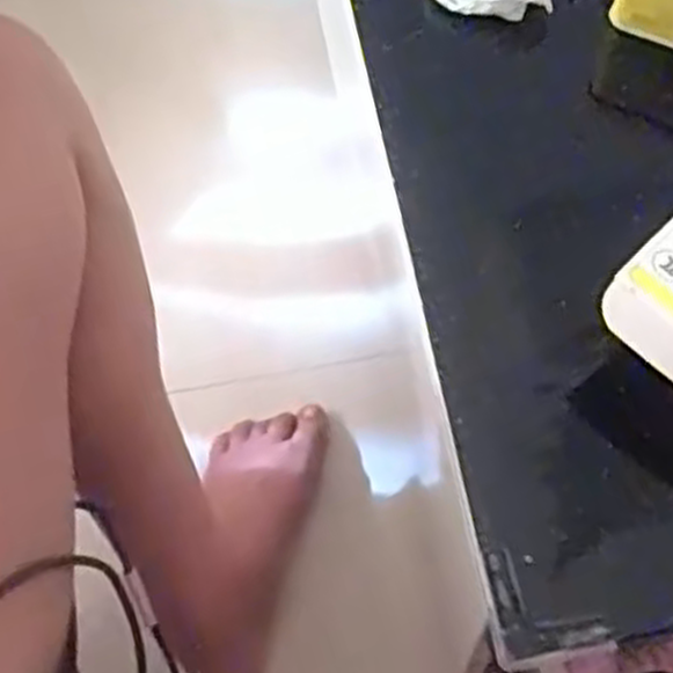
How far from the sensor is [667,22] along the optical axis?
0.450 metres

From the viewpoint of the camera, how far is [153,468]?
56.8 centimetres

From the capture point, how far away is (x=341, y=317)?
0.784m

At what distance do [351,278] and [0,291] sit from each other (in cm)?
36.2

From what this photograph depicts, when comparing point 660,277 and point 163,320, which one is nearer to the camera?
point 660,277

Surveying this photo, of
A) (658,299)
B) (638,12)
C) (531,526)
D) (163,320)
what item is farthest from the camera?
(163,320)

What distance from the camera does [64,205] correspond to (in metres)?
0.468

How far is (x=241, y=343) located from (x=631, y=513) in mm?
456

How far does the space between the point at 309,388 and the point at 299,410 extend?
21mm

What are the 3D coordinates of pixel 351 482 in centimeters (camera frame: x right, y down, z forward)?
(1.2, 11.4, 73.8)

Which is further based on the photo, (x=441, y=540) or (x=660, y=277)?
(x=441, y=540)

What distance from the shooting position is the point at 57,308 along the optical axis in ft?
1.632

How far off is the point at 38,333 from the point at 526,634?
0.977 ft

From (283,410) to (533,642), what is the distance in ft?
1.400

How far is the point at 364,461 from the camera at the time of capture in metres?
0.741

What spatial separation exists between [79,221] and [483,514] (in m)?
0.253

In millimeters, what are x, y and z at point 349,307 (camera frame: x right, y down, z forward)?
(11, -25, 785)

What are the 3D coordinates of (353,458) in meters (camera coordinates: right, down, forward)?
(0.014, 0.096, 0.744)

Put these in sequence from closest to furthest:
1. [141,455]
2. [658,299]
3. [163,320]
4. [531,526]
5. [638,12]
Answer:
1. [658,299]
2. [531,526]
3. [638,12]
4. [141,455]
5. [163,320]

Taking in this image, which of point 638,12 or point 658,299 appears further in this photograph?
point 638,12

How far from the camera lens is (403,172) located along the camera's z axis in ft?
1.463

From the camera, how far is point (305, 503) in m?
0.741

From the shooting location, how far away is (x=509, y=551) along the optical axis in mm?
365
